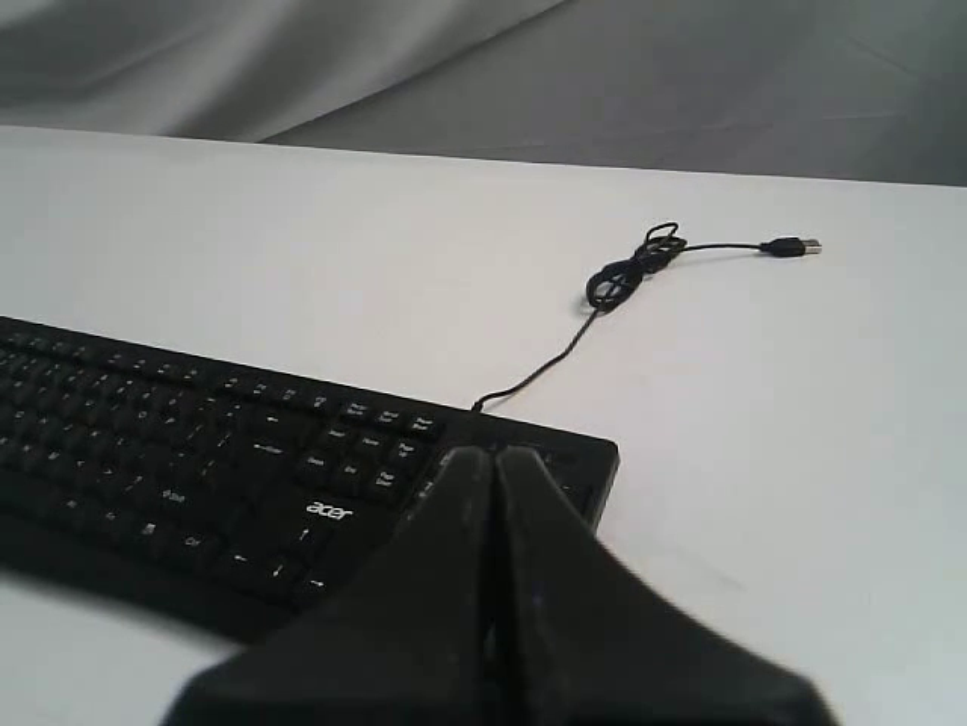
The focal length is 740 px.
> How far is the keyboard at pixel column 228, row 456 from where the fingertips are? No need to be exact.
0.28 m
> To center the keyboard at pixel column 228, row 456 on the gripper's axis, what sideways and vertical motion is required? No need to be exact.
left: 0.12 m and down: 0.11 m
